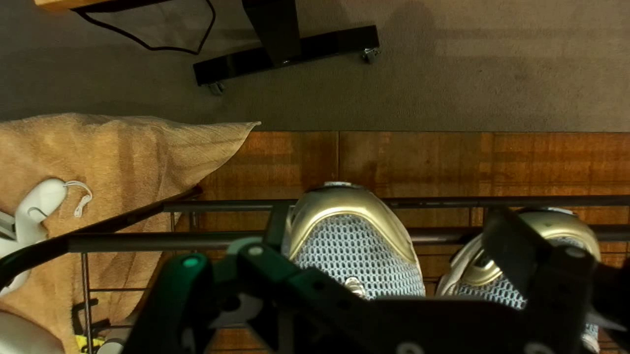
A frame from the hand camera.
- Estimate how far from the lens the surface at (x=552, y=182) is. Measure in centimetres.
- ~54.7 centimetres
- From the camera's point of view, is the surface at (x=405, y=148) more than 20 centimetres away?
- Yes
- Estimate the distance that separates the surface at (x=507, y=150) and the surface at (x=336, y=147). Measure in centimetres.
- ~25.8 centimetres
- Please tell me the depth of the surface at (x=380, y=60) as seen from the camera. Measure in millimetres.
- ~1150 millimetres
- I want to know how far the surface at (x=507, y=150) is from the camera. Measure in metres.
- ~0.547 metres
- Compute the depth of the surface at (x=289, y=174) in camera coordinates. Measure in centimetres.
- ~56.2 centimetres
